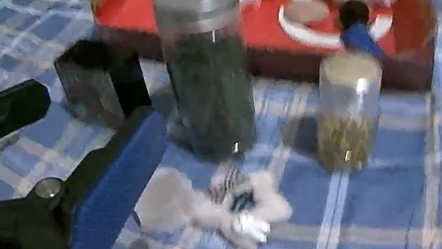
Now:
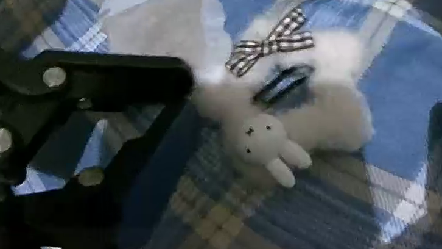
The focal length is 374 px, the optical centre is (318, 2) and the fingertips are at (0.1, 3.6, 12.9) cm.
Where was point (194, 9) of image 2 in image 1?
[176, 182]
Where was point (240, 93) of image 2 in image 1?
[223, 210]
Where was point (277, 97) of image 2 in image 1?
[241, 208]
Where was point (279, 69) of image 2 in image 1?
[235, 196]
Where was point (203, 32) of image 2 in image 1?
[185, 192]
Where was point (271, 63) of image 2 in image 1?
[231, 194]
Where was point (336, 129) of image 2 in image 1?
[275, 213]
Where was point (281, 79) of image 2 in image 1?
[238, 201]
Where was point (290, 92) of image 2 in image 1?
[245, 205]
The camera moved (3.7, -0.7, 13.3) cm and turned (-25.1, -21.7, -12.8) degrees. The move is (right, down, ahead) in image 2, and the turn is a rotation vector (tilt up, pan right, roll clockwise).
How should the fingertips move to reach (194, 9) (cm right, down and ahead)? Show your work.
Match in image 1: (176, 182)
Lens distortion: too large to triangulate
Depth ≈ 13.9 cm
Right of the camera ≈ -4.8 cm
Down from the camera ≈ 0.3 cm
From the fingertips = (right, down, depth) - fingertips = (-4.8, 0.3, 13.9) - (0.1, 3.6, 12.9) = (-4.9, -3.3, 1.0) cm
Is that point where the fingertips would close? no
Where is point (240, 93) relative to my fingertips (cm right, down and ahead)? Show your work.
Match in image 1: (223, 210)
Lens distortion: too large to triangulate
Depth ≈ 11.8 cm
Right of the camera = (x - centre x) · depth / focal length = (240 - 318) · 11.8 / 374 = -2.5 cm
Down from the camera = (y - centre y) · depth / focal length = (93 - 2) · 11.8 / 374 = 2.9 cm
From the fingertips = (right, down, depth) - fingertips = (-2.5, 2.9, 11.8) - (0.1, 3.6, 12.9) = (-2.6, -0.7, -1.1) cm
Is that point where the fingertips would close? maybe
